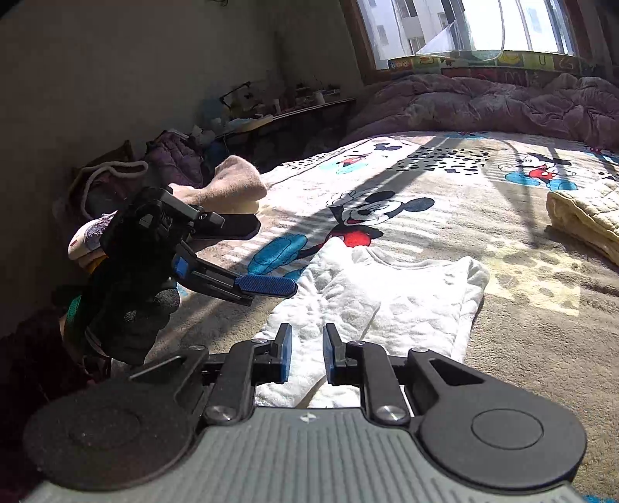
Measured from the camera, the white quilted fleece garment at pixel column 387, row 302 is 0.274 metres away.
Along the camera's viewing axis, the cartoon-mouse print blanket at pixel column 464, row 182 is 0.556 metres out.
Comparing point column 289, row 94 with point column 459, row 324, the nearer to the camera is point column 459, row 324.
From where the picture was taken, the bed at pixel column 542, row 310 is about 0.230 metres away.
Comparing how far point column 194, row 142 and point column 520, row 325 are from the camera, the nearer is point column 520, row 325.
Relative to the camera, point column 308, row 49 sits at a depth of 1.716 metres.
